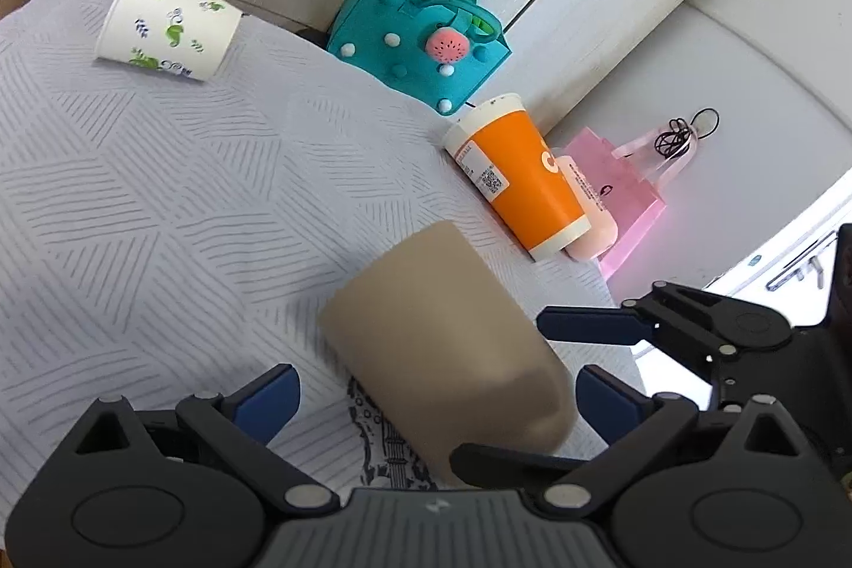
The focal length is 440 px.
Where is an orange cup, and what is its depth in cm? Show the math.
Position in the image: (496, 142)
Opposite edges: (473, 109), (565, 246)
Size in pixels = √((565 − 473)² + (246 − 109)²) = 165 px
True size ≈ 13.5 cm
Depth = focal length × true size / size in pixels = 440 × 13.5 / 165 = 36.0 cm
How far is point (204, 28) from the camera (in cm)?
20.2
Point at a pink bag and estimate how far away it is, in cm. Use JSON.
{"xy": [631, 174], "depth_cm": 90.5}
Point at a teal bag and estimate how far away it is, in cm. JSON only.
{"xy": [427, 40], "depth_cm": 69.3}
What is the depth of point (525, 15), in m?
0.90
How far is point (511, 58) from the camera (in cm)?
99.3
